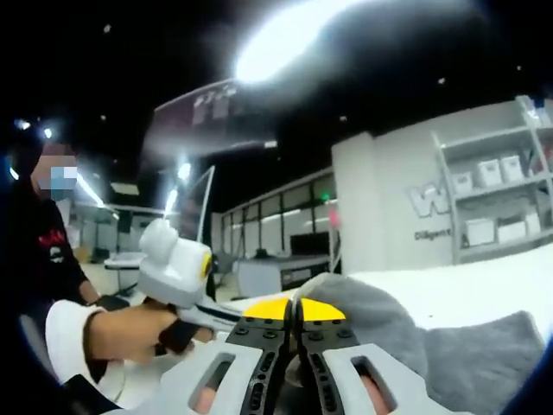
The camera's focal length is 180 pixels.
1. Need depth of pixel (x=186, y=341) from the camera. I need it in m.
About 0.10 m
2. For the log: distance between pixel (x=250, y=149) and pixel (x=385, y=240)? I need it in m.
About 2.38 m
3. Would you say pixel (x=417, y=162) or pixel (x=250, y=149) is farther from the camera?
Pixel (x=417, y=162)
